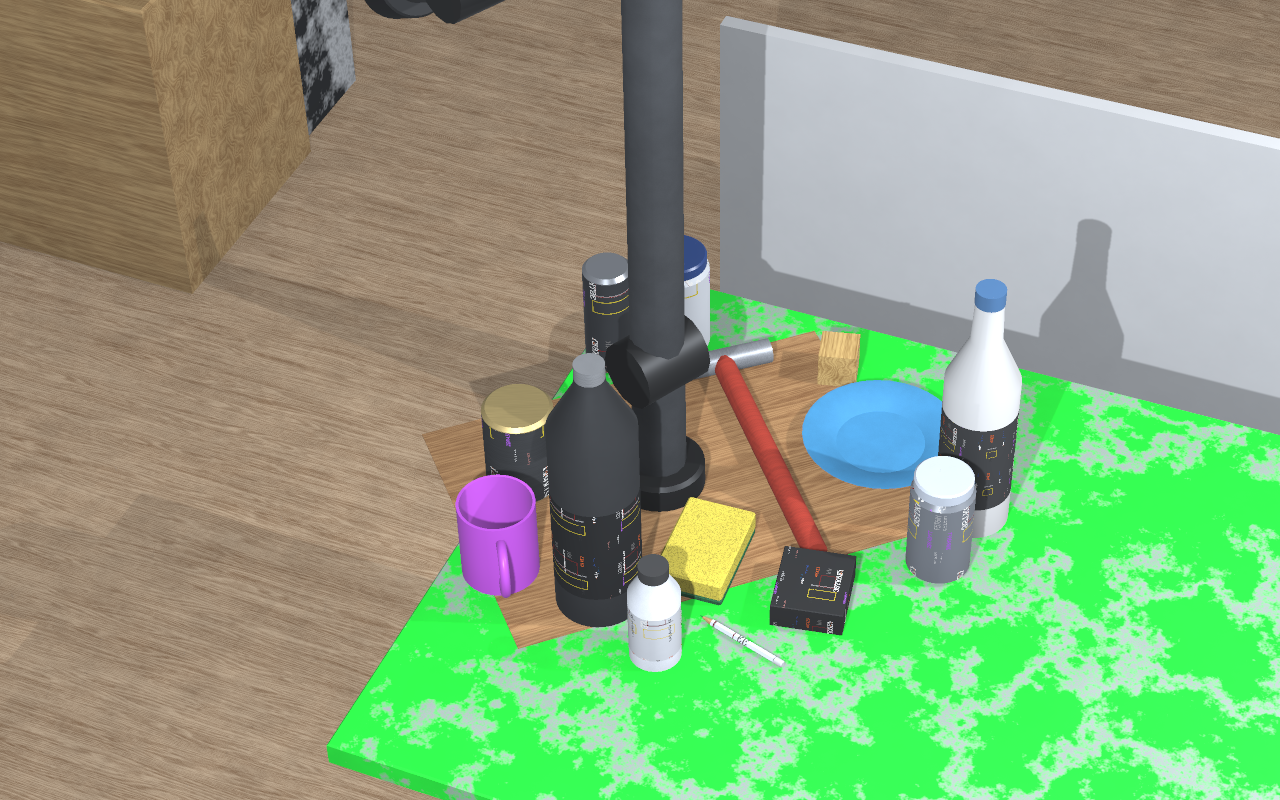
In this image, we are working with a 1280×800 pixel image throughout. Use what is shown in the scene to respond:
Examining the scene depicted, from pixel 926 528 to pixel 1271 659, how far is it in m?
0.36

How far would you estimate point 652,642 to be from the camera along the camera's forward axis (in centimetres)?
251.4

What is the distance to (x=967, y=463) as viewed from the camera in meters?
2.60

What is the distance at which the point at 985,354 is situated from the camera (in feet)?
8.28

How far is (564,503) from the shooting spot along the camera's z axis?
2.48 m

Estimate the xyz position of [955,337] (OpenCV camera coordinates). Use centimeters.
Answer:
(39.3, -7.8, 325.4)

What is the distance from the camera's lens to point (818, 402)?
9.167 ft

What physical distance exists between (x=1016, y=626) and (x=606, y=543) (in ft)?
1.37

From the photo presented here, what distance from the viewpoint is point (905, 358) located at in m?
2.87

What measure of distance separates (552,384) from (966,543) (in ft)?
4.21

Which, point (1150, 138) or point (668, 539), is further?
point (1150, 138)

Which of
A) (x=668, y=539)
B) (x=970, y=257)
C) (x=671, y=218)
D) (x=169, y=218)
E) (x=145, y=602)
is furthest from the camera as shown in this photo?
(x=169, y=218)

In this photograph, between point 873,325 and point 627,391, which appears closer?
point 627,391

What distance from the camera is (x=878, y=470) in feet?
8.97

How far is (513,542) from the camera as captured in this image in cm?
257.4

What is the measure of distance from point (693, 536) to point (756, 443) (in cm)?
15.6

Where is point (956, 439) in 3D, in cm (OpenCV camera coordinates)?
(31.3, 3.9, 258.5)
